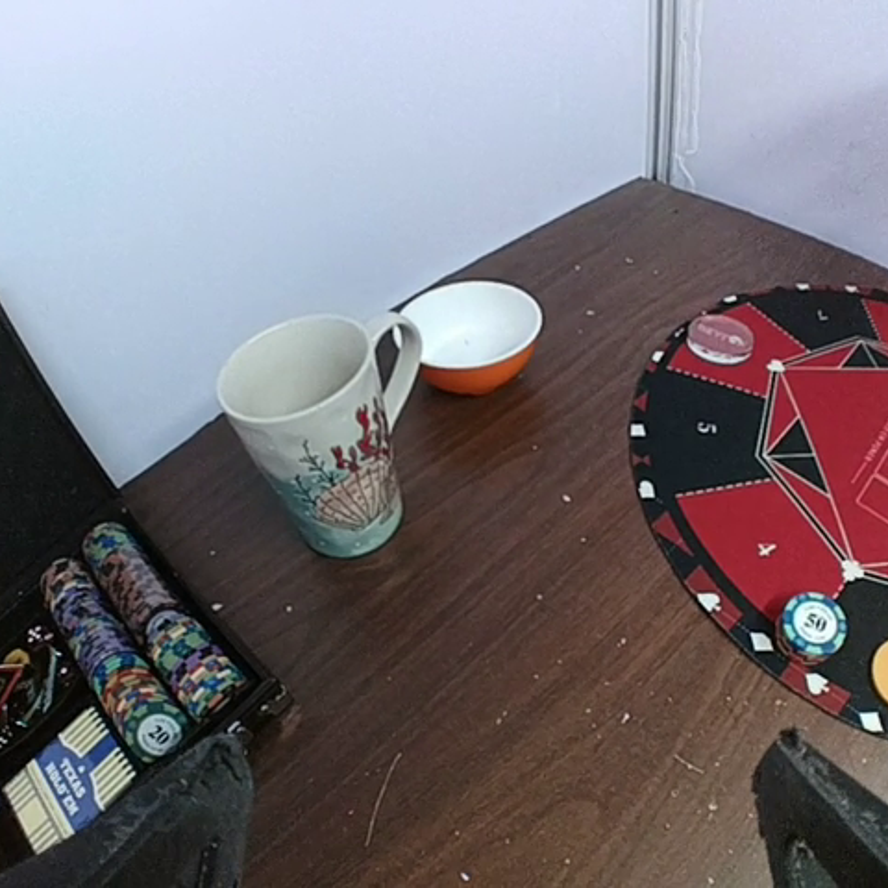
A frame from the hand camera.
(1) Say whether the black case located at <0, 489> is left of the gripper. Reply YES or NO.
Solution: YES.
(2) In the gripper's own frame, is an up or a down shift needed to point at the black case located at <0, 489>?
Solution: Down.
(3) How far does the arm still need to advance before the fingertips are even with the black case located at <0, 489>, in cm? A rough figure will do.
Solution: 23 centimetres.
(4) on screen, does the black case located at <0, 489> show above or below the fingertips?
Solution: Above.
